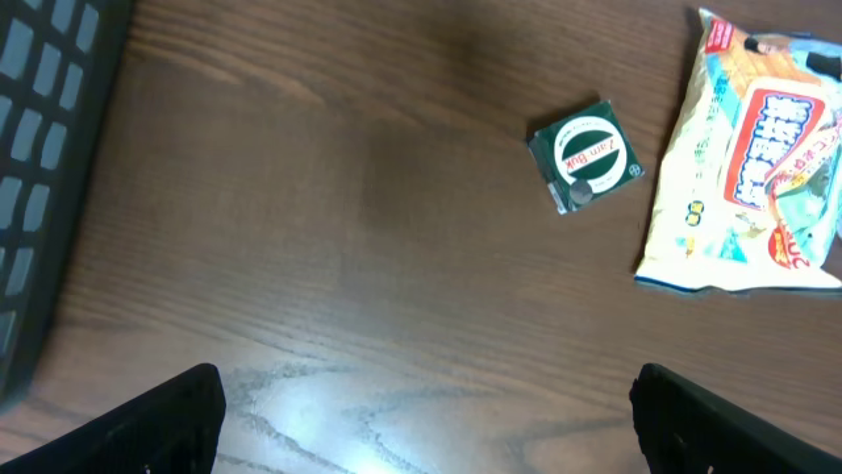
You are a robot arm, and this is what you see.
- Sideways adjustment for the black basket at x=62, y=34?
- Left 196 millimeters.
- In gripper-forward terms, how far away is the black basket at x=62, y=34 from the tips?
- 182 millimeters.
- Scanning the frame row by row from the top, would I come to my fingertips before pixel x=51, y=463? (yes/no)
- Yes.
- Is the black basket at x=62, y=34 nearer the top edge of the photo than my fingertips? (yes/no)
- Yes.
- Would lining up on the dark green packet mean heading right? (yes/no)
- Yes.
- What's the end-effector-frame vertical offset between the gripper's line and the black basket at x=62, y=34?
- Up 70 millimeters.
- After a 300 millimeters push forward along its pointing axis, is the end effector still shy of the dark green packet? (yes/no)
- No.
